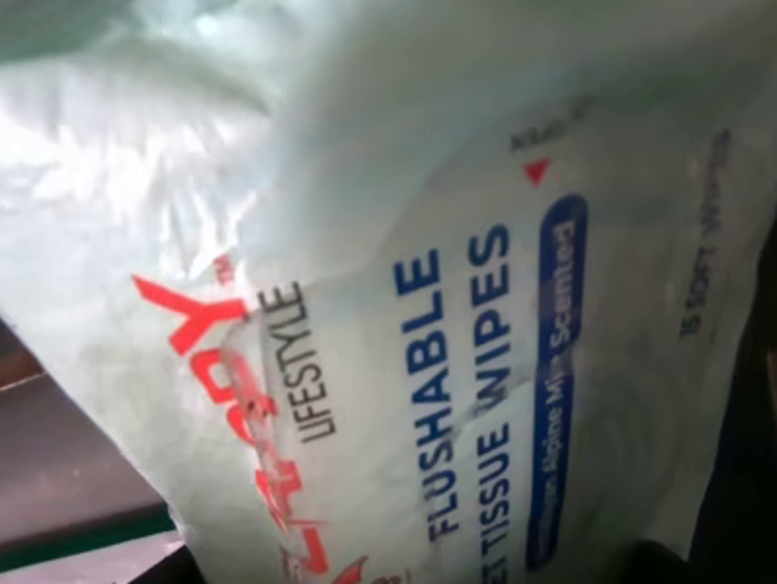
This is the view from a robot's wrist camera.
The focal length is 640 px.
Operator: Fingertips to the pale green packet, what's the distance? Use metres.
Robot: Approximately 0.062m.
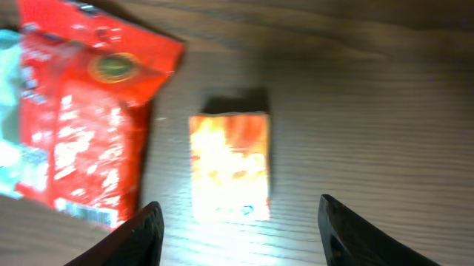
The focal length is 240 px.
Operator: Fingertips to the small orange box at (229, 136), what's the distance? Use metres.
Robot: Approximately 0.068m.
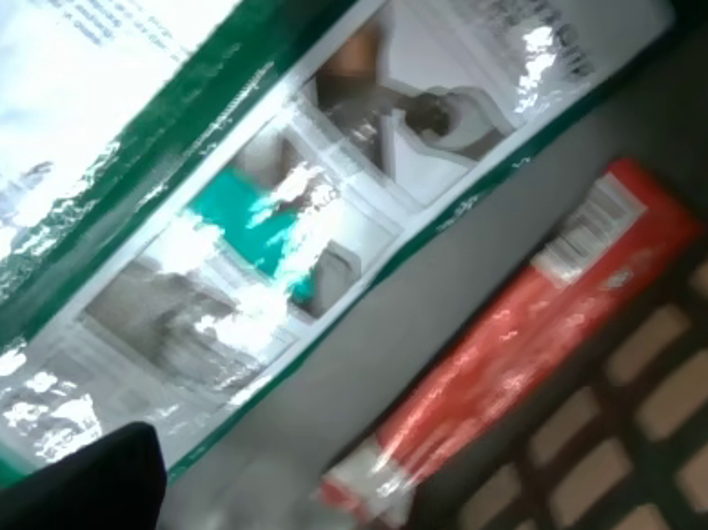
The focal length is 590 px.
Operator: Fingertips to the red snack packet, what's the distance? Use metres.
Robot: Approximately 0.125m.
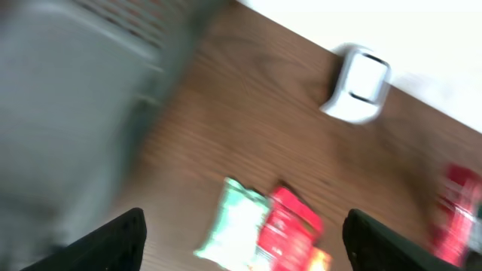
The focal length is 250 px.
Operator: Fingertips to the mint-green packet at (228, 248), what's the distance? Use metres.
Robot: Approximately 0.322m.
